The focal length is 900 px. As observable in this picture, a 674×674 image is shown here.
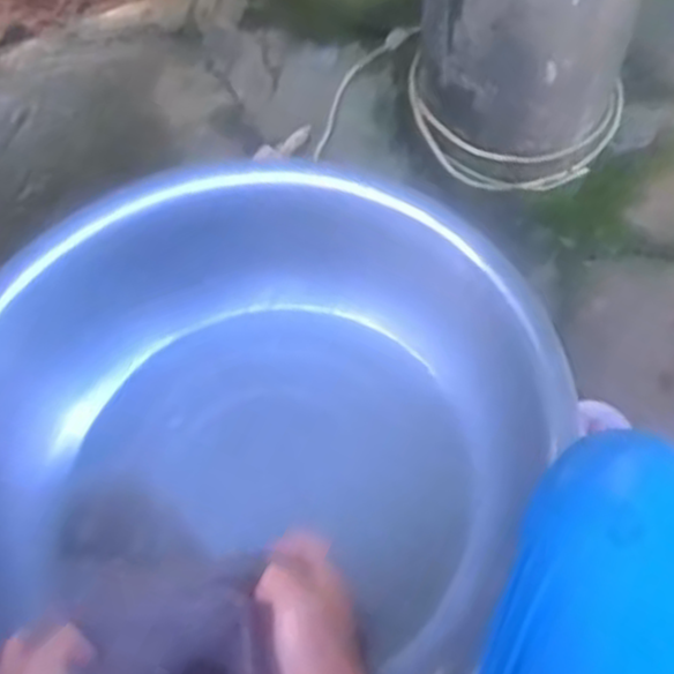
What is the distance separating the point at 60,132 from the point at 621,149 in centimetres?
77.2

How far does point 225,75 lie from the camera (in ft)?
4.178

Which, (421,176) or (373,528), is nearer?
(373,528)

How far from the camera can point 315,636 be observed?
1.953 feet

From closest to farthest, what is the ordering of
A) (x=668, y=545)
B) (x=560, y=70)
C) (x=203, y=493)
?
(x=668, y=545) < (x=560, y=70) < (x=203, y=493)

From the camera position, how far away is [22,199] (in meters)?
1.225

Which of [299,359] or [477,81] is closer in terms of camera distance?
[477,81]

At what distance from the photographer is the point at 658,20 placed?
119.2 centimetres

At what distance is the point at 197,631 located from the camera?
664 millimetres

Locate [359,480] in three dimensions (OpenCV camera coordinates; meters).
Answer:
(0.028, 0.167, 1.062)

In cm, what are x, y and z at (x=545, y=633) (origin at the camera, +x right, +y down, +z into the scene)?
(11.5, 16.2, 49.3)

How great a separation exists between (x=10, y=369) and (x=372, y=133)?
0.534m

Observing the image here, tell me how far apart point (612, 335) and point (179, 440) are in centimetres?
52.5

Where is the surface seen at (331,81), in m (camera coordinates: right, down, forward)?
(-0.006, -0.349, 1.214)

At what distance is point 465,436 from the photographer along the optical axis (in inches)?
40.70

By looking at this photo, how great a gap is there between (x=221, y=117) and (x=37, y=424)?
50.8 cm

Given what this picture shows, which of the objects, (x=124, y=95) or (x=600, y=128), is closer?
(x=600, y=128)

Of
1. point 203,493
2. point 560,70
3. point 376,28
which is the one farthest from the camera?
point 376,28

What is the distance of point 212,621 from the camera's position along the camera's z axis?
0.657m

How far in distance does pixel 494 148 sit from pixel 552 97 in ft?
0.338

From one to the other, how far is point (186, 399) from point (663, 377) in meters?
0.559

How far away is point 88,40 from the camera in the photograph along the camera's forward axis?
1380 mm

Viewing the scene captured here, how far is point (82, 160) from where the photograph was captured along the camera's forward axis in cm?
125.0
